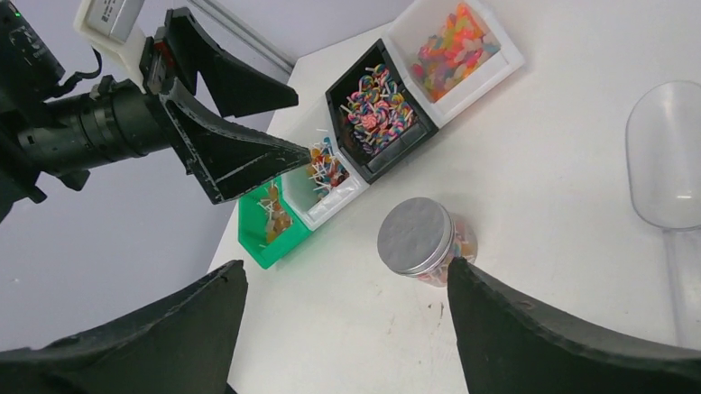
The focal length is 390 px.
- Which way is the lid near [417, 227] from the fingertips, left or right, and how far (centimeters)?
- Right 7.0 cm.
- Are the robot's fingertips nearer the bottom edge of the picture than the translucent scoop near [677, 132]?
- Yes.
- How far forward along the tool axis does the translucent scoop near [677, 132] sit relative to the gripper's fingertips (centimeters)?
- 15.3 cm.
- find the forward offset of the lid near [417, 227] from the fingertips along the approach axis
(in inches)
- 6.5 in.
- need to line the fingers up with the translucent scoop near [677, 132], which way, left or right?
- Right.
